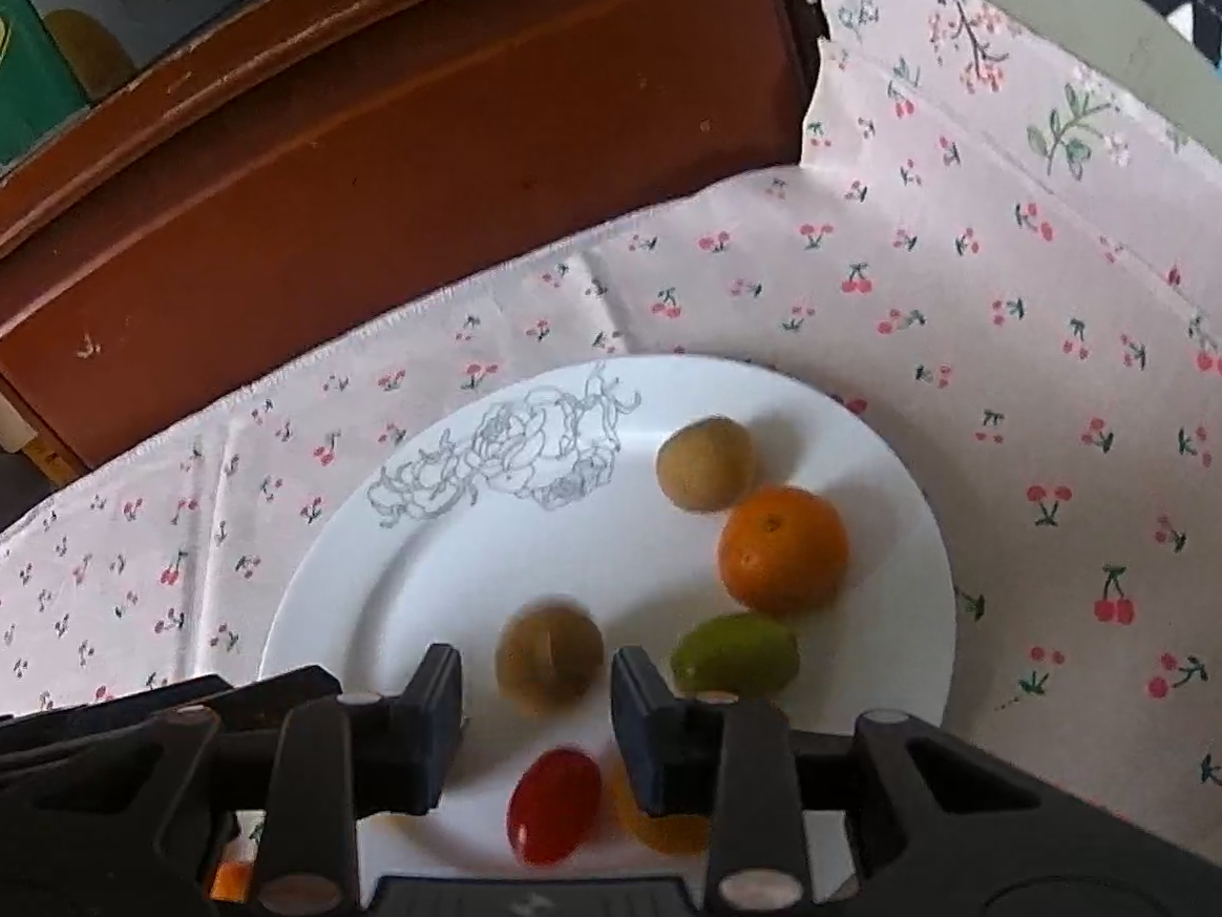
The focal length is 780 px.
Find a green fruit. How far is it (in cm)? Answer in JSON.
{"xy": [735, 653], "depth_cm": 17.2}
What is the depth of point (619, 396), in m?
0.26
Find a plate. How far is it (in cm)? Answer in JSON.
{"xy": [525, 497], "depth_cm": 25.9}
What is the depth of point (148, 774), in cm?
7.7
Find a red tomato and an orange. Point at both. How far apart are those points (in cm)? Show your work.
Red tomato: pixel (553, 800), depth ~ 17.0 cm
Orange: pixel (781, 554), depth ~ 18.1 cm
Difference across the image ~ 7.8 cm
Depth difference = 18.1 - 17.0 = 1.1 cm
Distance = sqrt(difference across the image**2 + depth difference**2) = sqrt(7.8**2 + 1.1**2) = 7.9 cm
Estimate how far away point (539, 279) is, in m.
0.34
